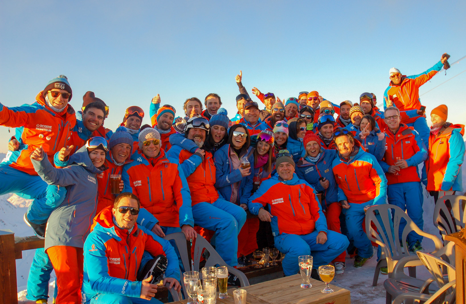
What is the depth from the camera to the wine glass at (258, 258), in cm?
502.3
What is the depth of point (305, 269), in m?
2.779
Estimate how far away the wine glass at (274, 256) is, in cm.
486.7
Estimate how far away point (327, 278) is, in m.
2.607
